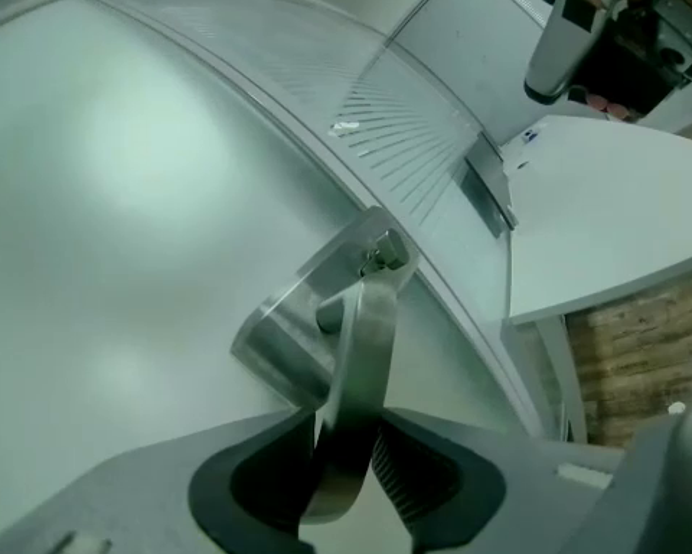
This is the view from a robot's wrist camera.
Q: How far away does the point at (186,387) sit from the point where this was shot?
(a) 10.4 centimeters
(b) 21.9 centimeters
A: (a)
Q: I want to know how far the point at (162,218) is from the camera.
(a) 13.2 centimeters
(b) 28.4 centimeters
A: (a)
Q: State how much farther from the camera the point at (400,331) is than the point at (216,374).
(a) 10.2 centimeters
(b) 2.7 centimeters
(c) 5.3 centimeters
A: (a)
Q: Depth estimate for the point at (401,215), please.
(a) 14.6 centimeters
(b) 24.1 centimeters
A: (b)
